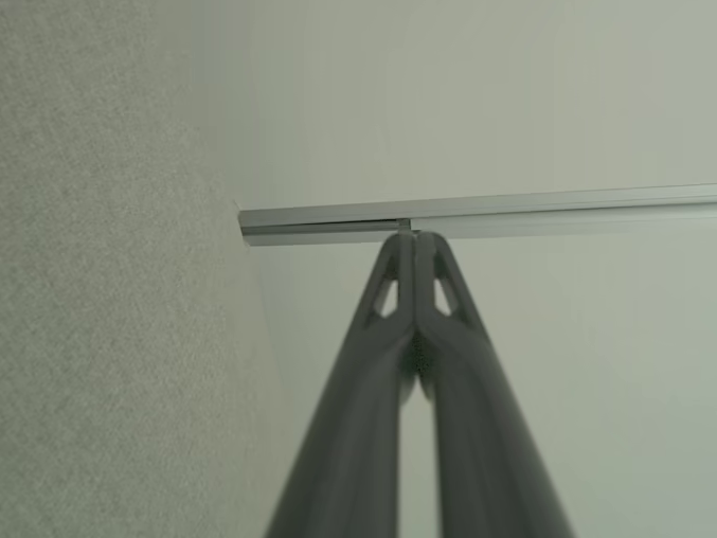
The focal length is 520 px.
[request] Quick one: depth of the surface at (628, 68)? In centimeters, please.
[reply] Around 58.8 centimeters
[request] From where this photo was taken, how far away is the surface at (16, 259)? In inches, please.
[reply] Around 8.5 inches
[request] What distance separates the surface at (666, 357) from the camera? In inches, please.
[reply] Around 32.0 inches
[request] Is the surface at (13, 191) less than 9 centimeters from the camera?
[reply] No
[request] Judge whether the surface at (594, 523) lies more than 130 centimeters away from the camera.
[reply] No
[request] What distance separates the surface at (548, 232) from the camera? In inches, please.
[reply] Around 28.7 inches
